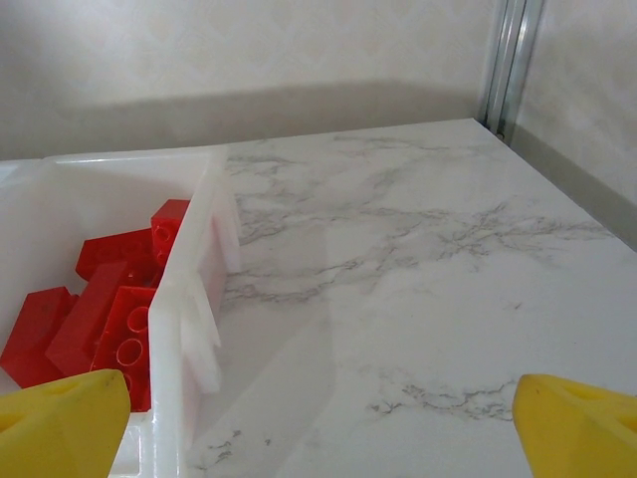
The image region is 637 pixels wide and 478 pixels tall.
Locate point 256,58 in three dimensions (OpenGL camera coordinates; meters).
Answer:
(-0.068, 0.201, -0.427)

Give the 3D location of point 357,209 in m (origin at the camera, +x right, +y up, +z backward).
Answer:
(0.033, 0.027, -0.326)

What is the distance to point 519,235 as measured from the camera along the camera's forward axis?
28.7 cm

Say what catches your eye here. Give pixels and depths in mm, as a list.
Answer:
- red legos [100,309]: 201 mm

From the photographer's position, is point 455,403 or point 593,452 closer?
point 593,452

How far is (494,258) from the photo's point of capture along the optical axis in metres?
0.269

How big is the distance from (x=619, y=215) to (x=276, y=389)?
33.0 centimetres

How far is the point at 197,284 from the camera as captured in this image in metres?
0.165

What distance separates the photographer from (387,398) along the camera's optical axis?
0.629 feet

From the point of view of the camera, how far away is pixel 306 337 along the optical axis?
0.737ft

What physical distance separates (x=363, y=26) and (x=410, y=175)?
18.4 cm

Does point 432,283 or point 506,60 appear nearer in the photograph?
point 432,283

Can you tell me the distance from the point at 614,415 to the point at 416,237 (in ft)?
0.743

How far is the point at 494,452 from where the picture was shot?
0.169 meters

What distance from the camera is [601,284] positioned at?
24.5 cm

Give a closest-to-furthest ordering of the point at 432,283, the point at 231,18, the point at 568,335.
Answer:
the point at 568,335 < the point at 432,283 < the point at 231,18

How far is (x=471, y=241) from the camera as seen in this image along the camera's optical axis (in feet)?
0.934

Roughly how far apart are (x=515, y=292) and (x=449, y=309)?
4.6cm
